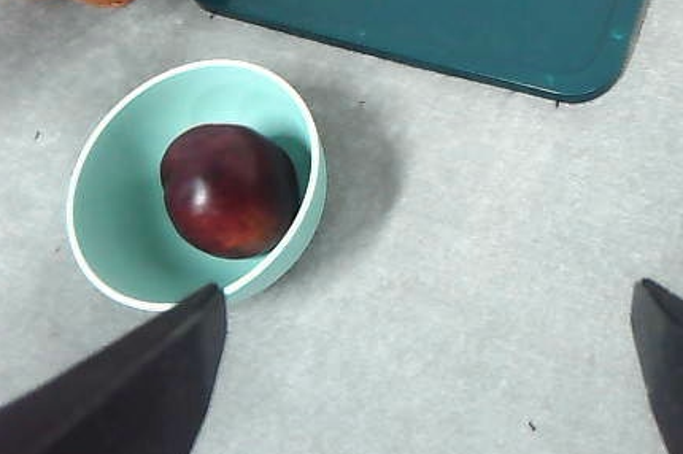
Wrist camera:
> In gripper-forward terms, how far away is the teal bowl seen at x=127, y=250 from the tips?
The remaining forward travel before the fingers are even with the teal bowl seen at x=127, y=250 is 19.8cm.
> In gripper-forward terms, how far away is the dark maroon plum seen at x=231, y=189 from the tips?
The remaining forward travel before the fingers are even with the dark maroon plum seen at x=231, y=189 is 18.1cm.
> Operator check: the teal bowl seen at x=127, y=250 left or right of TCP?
The teal bowl seen at x=127, y=250 is positioned to the gripper's left.
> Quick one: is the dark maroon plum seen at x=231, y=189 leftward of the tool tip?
Yes.
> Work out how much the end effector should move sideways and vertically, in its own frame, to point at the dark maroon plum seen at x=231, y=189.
To center the dark maroon plum seen at x=231, y=189 on the tool axis, the gripper moves 8.8cm to the left and 6.5cm down.
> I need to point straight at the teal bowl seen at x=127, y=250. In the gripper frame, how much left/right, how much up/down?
In the tool frame, pointing the fingers straight at the teal bowl seen at x=127, y=250 calls for a shift of 14.5cm to the left and 10.5cm down.
